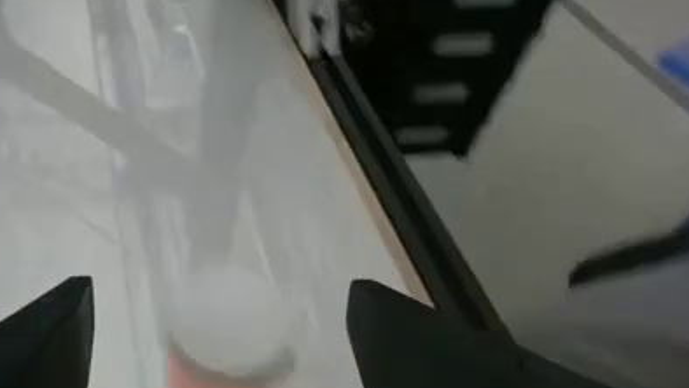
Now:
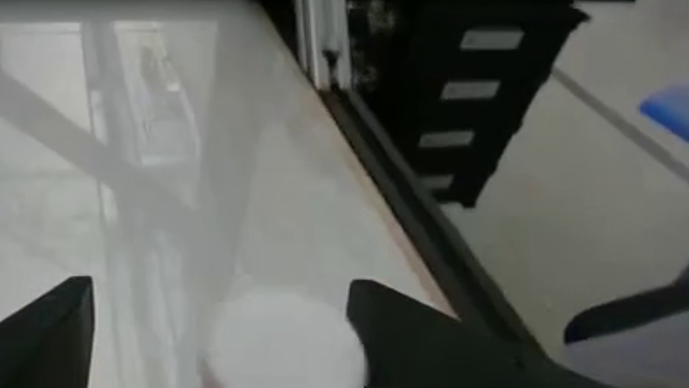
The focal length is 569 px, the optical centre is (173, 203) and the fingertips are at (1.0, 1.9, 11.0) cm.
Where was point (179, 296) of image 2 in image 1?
[184, 242]
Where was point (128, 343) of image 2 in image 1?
[140, 285]
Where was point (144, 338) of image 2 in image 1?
[155, 281]
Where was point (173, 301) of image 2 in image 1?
[181, 246]
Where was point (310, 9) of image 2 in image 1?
out of view
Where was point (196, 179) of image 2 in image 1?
[195, 135]
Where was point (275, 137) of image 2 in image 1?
[266, 100]
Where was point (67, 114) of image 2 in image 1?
[72, 78]
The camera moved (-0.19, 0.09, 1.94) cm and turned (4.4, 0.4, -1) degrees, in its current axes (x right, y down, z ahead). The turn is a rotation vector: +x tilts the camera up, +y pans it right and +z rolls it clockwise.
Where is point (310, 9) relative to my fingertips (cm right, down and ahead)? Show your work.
In image 1: out of view, so can't triangulate
Depth: about 29.6 cm
Right of the camera = (x - centre x) * depth / focal length = (310 - 173) * 29.6 / 569 = 7.1 cm
Down from the camera = (y - centre y) * depth / focal length = (9 - 203) * 29.6 / 569 = -10.1 cm
Offset = (right, down, depth) - fingertips = (7.1, -10.1, 29.6) - (1.0, 1.9, 11.0) = (6.1, -12.0, 18.6) cm
Is that point where the fingertips would close? no
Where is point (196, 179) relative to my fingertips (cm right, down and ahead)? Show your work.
In image 1: (195, 135)
Lens distortion: small
With the camera's turn undone = (195, 135) rotated by (-4.4, -0.4, 1) degrees = (192, 179)
Parallax in x = 192 - 196 = -4 px, too small to triangulate
Depth: about 22.6 cm
Right of the camera = (x - centre x) * depth / focal length = (196 - 173) * 22.6 / 569 = 0.9 cm
Down from the camera = (y - centre y) * depth / focal length = (179 - 203) * 22.6 / 569 = -1.0 cm
Offset = (right, down, depth) - fingertips = (0.9, -1.0, 22.6) - (1.0, 1.9, 11.0) = (-0.1, -2.9, 11.6) cm
Is that point where the fingertips would close? no
